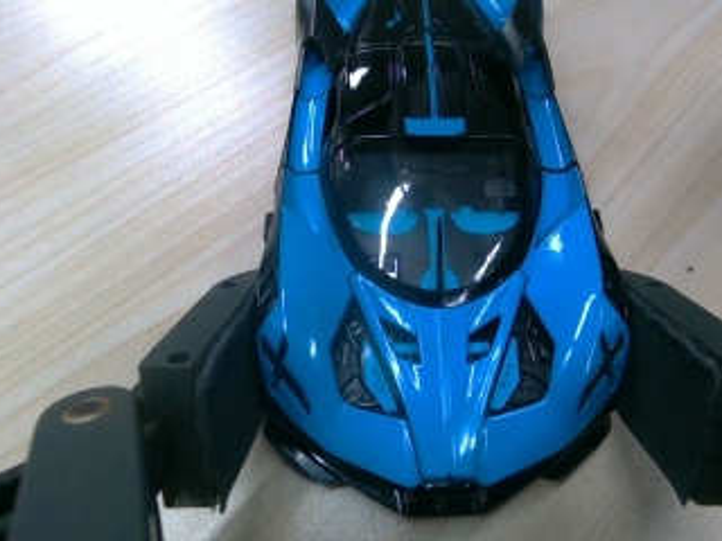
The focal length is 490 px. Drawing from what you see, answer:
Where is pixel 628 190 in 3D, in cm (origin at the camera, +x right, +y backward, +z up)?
(7.2, -12.8, 2.2)

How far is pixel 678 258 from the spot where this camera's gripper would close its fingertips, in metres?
0.06

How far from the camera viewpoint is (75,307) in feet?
0.39

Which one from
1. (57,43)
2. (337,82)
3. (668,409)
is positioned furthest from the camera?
(57,43)

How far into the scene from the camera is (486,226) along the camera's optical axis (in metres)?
0.08

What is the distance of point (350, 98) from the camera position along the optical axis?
9.3 cm

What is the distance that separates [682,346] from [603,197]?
0.07 meters

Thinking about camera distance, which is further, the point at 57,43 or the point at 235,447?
the point at 57,43

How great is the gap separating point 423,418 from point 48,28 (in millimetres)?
186

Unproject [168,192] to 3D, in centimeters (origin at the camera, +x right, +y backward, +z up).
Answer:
(-5.2, -13.4, 2.1)

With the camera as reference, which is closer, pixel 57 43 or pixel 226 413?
pixel 226 413

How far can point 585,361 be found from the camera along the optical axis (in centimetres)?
7.4

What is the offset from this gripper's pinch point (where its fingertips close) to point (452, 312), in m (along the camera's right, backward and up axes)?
(-0.001, 0.034, 0.001)

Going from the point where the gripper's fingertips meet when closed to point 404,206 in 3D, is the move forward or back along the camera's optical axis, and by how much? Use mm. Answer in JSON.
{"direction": "back", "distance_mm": 28}

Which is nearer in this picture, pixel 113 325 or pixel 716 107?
pixel 113 325

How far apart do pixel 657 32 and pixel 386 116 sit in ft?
0.43

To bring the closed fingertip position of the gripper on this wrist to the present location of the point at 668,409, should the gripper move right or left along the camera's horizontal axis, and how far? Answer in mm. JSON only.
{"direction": "right", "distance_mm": 30}

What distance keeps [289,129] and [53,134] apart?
3.54 inches

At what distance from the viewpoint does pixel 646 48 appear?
15.6cm

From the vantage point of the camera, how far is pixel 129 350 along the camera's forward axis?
11.2cm

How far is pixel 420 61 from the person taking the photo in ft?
0.30

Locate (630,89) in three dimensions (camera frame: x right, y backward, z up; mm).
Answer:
(84, -147, 56)

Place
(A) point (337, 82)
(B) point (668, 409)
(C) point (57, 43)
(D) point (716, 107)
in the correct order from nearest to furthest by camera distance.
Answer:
(B) point (668, 409), (A) point (337, 82), (D) point (716, 107), (C) point (57, 43)

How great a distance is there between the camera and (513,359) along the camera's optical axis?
0.248 ft

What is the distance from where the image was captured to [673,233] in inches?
4.74

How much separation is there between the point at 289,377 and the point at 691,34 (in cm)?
17.7

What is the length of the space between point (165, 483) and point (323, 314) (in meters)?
0.03
